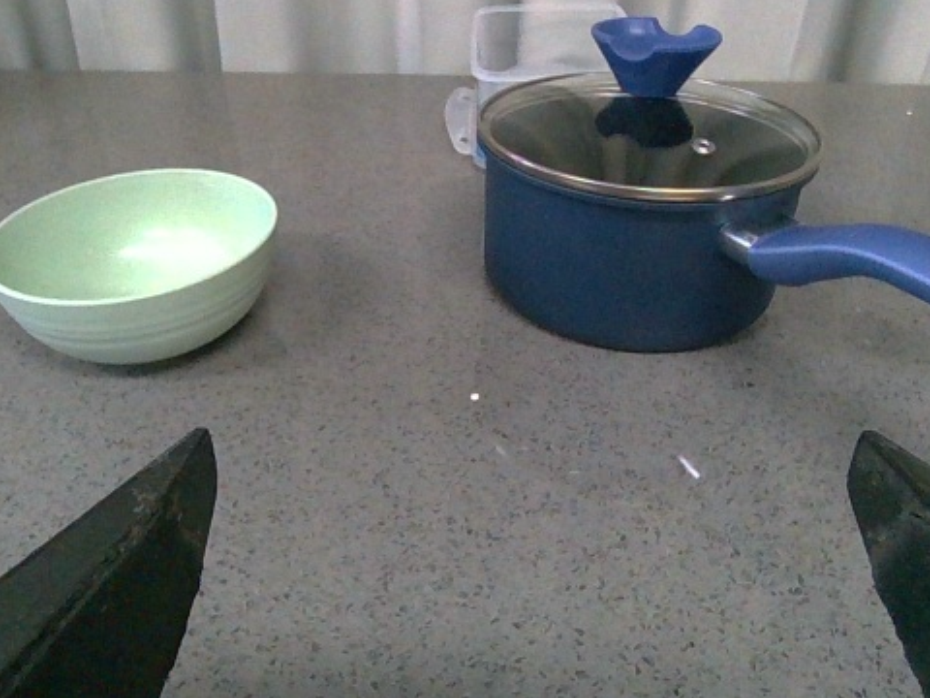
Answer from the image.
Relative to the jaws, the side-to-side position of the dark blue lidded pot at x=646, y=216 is 7cm right.
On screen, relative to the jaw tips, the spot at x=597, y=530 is lower.
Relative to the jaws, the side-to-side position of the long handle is 15cm right.
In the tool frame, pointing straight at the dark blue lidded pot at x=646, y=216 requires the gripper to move down.
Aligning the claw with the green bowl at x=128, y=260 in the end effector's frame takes 19cm left and 14cm down.
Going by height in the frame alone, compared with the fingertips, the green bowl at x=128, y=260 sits higher.
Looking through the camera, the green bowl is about 43cm away.
